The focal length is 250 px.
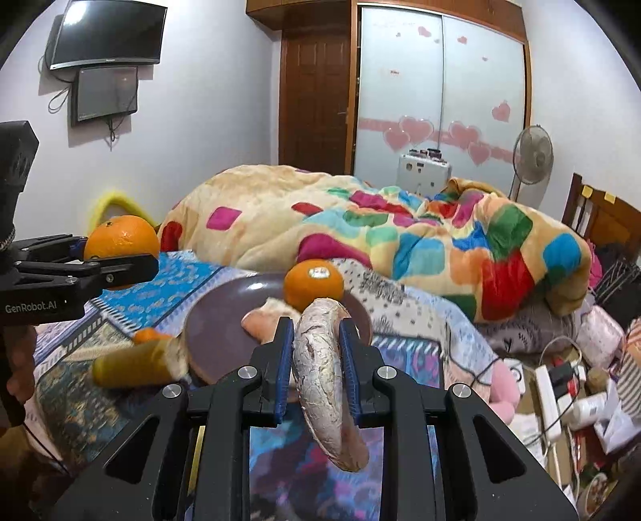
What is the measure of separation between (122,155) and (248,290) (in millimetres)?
1333

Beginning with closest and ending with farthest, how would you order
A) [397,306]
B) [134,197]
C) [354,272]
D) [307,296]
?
[307,296]
[397,306]
[354,272]
[134,197]

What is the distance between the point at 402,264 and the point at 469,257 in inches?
6.43

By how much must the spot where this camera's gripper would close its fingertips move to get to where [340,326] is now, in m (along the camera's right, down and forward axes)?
(0.012, -0.008, -0.015)

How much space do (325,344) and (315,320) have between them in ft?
0.05

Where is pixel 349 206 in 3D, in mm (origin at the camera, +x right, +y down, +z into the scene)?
(121, -196, 807)

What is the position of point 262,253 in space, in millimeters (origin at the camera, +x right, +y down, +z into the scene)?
(-109, -27, 526)

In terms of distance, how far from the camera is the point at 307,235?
0.50 meters

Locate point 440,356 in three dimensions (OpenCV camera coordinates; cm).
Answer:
(13.5, 9.6, 22.7)

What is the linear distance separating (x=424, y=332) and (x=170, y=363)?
257 millimetres

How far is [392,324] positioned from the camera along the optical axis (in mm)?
269

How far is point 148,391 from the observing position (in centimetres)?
17.1

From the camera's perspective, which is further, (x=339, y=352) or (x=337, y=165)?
(x=337, y=165)

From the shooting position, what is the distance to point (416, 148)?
1.71 meters

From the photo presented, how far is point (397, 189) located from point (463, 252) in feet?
2.01

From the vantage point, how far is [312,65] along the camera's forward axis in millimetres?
2032

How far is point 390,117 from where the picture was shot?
65.23 inches

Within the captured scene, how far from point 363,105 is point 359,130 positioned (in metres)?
0.22

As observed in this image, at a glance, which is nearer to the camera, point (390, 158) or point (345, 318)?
point (345, 318)

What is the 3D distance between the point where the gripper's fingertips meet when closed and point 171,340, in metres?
0.12

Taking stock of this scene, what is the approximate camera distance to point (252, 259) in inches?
20.80

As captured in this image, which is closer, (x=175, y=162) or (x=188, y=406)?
(x=188, y=406)

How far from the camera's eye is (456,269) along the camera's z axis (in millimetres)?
461

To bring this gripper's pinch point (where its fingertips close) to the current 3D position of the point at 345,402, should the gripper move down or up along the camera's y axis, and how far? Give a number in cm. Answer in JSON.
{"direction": "down", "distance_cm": 1.9}

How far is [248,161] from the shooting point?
2.30m

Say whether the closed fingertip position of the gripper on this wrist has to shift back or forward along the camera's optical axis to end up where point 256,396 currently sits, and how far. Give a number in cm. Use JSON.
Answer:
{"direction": "back", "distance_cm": 5.9}

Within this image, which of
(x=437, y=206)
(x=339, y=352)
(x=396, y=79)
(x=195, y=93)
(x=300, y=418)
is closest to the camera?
(x=339, y=352)
